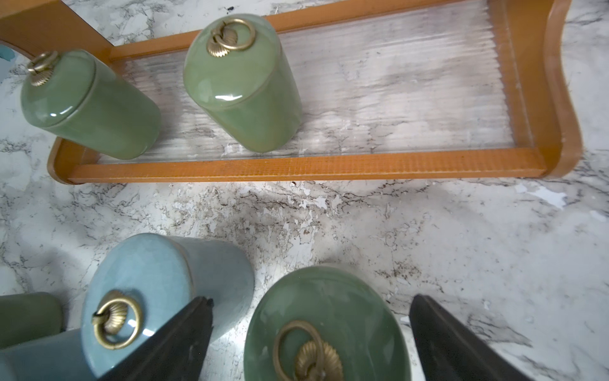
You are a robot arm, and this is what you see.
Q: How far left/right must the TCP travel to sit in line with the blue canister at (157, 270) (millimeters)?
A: 85 millimeters left, more or less.
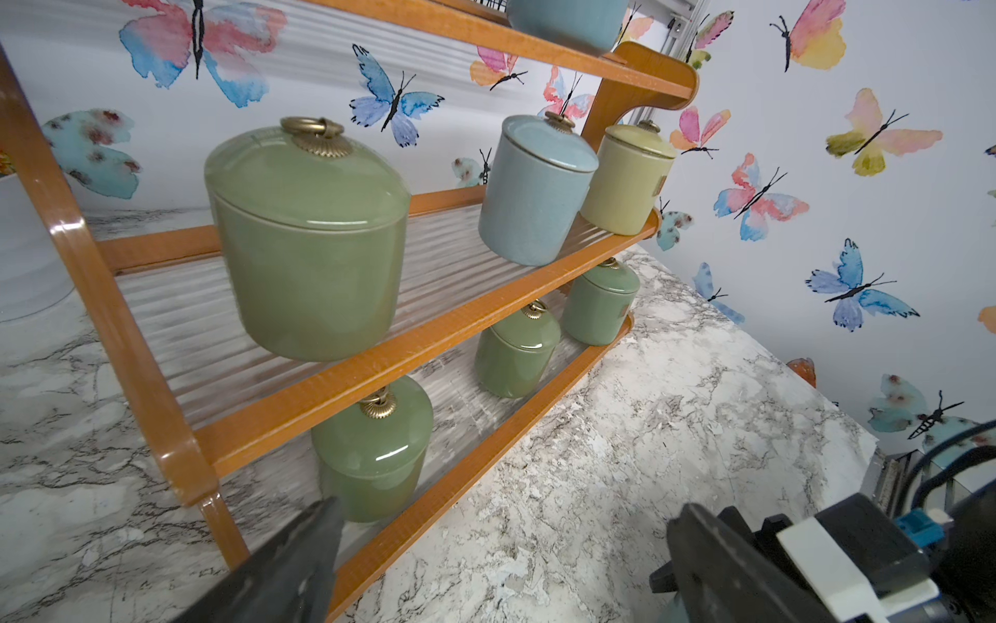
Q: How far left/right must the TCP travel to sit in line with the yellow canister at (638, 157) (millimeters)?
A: 134 millimeters right, more or less.
